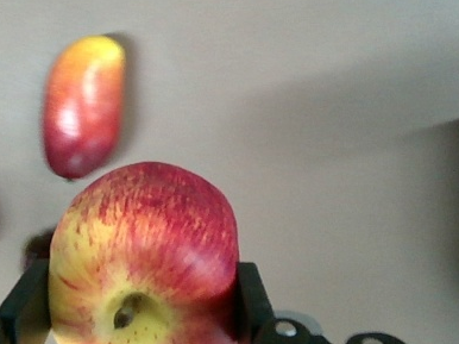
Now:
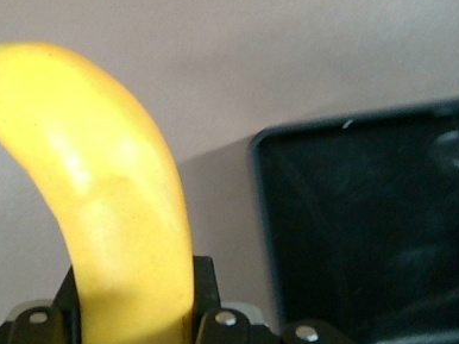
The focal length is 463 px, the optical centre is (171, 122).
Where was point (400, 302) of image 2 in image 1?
out of view
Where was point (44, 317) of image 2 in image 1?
on the gripper
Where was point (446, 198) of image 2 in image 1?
out of view
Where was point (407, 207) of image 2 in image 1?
out of view
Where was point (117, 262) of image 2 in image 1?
out of view
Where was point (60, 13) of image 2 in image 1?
out of view
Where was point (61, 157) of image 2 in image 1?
out of view
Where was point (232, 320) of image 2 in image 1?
on the gripper
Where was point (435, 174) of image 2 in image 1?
out of view
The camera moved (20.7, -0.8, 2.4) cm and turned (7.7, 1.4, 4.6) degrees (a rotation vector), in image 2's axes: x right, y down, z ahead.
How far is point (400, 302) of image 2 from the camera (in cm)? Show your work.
In image 1: out of view, so can't triangulate
Depth ≈ 35.1 cm
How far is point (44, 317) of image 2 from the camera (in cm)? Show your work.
In image 1: it moves with the camera, so can't triangulate
Depth ≈ 11.7 cm
